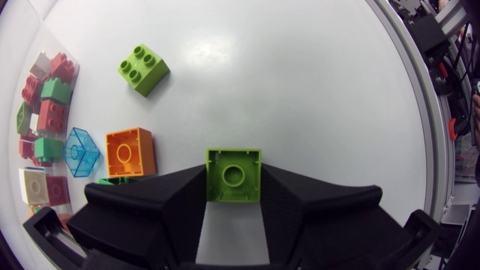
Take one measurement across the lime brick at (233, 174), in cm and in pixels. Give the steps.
True size ~ 3.3 cm
Opposite edges: (233, 148), (233, 202)
Size in pixels = 202 - 148 = 54 px
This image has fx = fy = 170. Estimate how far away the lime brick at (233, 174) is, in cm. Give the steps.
Distance from the camera = focal length * true size / size in pixels = 170 * 3.3 / 54 = 10.4 cm
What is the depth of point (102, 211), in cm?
3.4
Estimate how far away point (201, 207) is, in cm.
8.1
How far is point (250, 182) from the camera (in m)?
0.100
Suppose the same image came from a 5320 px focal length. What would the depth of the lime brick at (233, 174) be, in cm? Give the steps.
Distance from the camera = focal length * true size / size in pixels = 5320 * 3.3 / 54 = 325.1 cm
